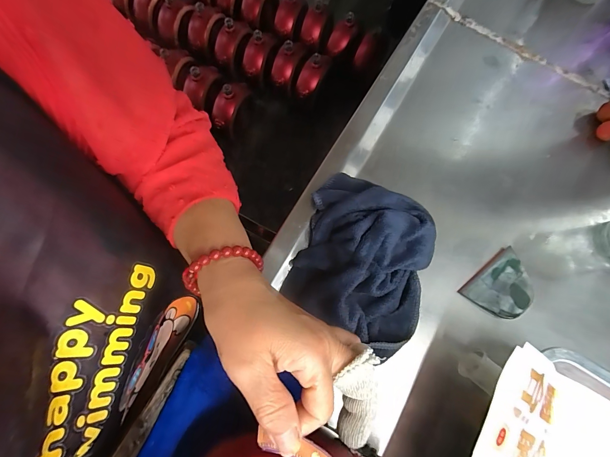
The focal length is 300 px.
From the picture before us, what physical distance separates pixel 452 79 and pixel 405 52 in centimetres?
9.1

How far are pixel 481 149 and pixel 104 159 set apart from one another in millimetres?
522

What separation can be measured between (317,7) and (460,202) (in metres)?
0.631

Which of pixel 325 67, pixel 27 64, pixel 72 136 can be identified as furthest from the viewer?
pixel 325 67

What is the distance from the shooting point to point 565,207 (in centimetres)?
45.8

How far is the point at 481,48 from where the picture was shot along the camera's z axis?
0.438 metres

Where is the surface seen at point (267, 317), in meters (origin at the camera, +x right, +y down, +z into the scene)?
(-0.023, 0.054, 0.182)

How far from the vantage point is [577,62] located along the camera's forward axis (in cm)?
47.0

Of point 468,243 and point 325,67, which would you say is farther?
point 325,67

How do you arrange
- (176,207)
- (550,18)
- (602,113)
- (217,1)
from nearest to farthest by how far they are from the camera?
1. (176,207)
2. (602,113)
3. (550,18)
4. (217,1)

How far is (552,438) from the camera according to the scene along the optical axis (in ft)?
0.845

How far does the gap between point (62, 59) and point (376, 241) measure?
0.874 feet

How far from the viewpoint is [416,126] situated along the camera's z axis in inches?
20.07

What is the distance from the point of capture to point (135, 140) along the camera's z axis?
0.780ft

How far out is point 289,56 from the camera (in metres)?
0.754

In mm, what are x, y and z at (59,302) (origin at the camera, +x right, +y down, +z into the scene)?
(-151, 45, 185)

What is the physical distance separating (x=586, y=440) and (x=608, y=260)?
227 mm

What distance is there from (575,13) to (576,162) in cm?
27.0

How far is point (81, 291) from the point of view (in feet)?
0.638

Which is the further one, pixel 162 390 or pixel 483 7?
pixel 483 7

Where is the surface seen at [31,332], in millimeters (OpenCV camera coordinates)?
(-156, 59, 172)

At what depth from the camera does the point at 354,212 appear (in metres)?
0.311
